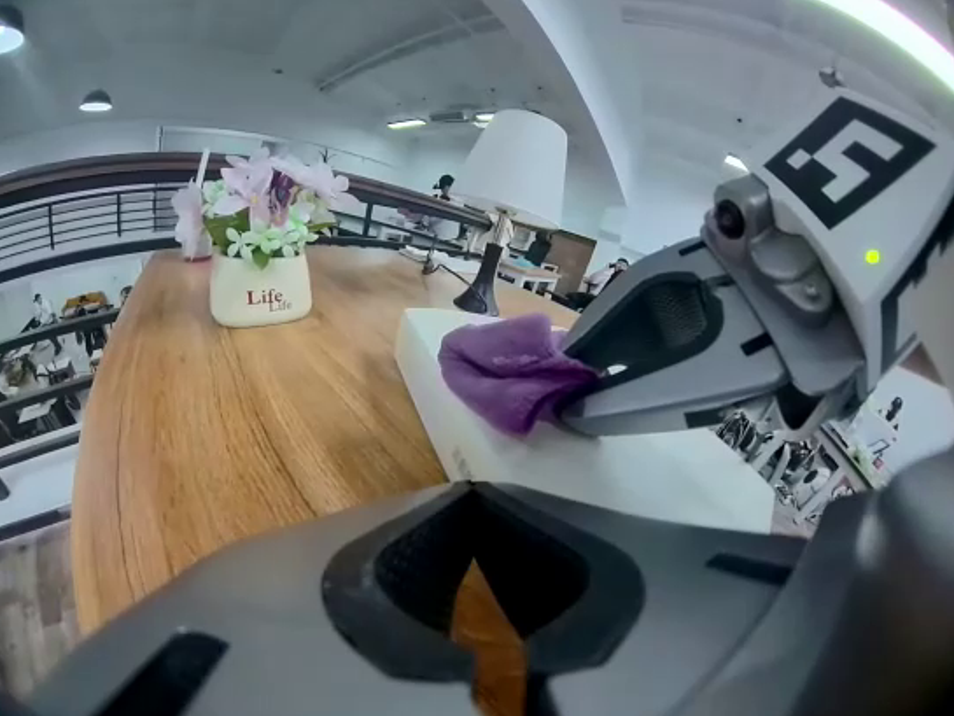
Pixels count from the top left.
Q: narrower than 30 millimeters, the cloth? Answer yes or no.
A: no
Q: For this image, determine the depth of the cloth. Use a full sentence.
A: The scene depth at the cloth is 120 millimeters.
